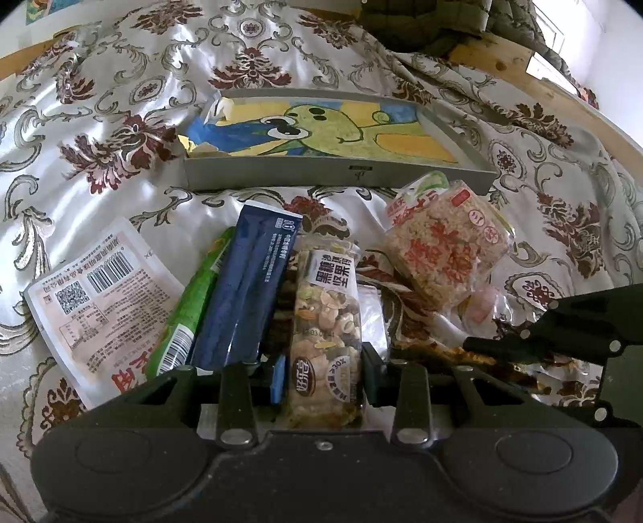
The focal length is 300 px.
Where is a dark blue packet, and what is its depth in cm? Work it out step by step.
Pixel: (242, 300)
Opposite edges: (217, 280), (275, 300)
Size in the image = √((275 - 217)² + (300 - 280)²) = 61 px
Actual size ≈ 3.5 cm
Depth = focal length × actual size / size in the image = 300 × 3.5 / 61 = 17.2 cm
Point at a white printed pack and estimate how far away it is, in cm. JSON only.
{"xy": [101, 309], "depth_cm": 14.5}
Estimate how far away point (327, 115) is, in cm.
41.9
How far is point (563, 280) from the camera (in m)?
0.245
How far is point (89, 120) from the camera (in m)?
0.266
